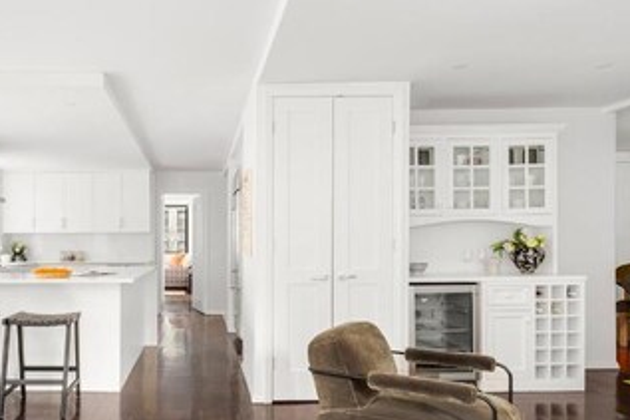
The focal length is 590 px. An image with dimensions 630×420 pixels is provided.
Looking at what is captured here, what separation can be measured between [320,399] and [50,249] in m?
7.70

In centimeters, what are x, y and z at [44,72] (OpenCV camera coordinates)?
(-220, -111, 470)

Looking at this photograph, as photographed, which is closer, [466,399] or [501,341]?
[466,399]

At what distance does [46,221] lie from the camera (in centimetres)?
901

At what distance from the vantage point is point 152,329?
743 centimetres

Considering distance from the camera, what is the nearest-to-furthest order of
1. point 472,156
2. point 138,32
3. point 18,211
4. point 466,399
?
point 466,399 < point 138,32 < point 472,156 < point 18,211

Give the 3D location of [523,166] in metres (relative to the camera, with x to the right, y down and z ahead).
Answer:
(1.90, -0.37, 5.93)

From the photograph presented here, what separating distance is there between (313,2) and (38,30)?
1.87 m

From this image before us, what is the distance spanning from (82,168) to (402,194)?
19.4 feet

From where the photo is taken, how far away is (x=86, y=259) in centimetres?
939

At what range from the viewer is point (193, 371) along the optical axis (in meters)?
5.87

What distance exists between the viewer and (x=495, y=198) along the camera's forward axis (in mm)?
5893

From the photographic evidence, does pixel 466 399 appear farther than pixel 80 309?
No

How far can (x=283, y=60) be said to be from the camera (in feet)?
14.1

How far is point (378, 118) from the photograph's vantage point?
4.94m

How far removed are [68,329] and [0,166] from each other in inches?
217

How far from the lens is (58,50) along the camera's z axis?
4.27 meters

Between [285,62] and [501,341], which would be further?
[501,341]

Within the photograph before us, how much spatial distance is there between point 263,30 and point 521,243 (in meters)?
3.31

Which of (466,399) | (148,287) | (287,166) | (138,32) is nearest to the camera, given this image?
(466,399)

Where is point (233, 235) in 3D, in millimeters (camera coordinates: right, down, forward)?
(-1219, 391, 8628)

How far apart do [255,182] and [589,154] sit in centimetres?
350

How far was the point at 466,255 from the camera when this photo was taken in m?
6.22
